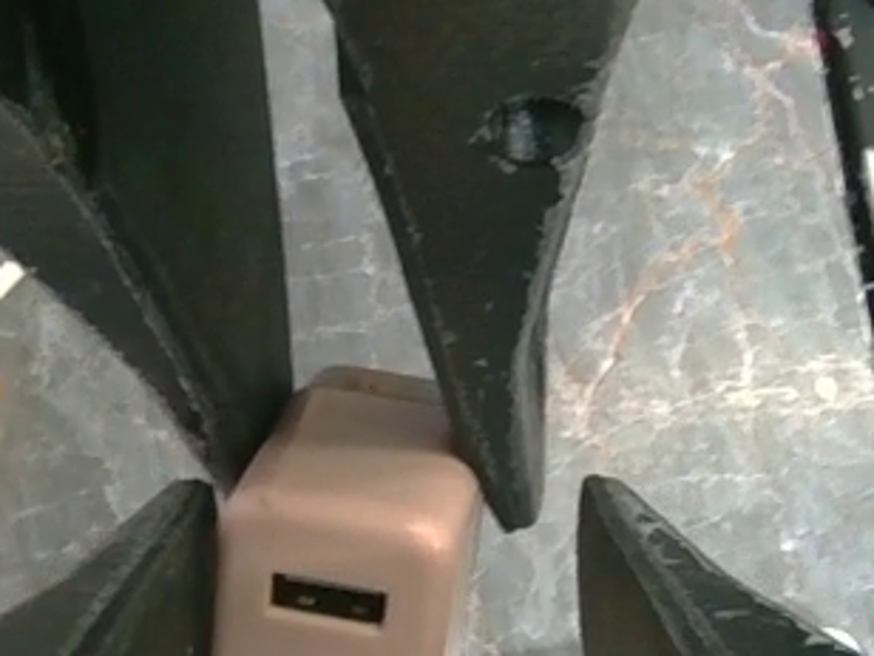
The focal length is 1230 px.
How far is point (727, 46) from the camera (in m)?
0.428
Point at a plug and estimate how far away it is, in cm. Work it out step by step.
Position in the image: (353, 512)
Endpoints: (219, 575), (463, 615)
Size in the image = √((463 - 219)² + (615 - 575)²) = 247 px
Actual size ≈ 2.6 cm
Depth = focal length × actual size / size in the image = 1230 × 2.6 / 247 = 12.9 cm
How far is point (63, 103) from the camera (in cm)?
9.7
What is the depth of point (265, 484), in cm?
12.9
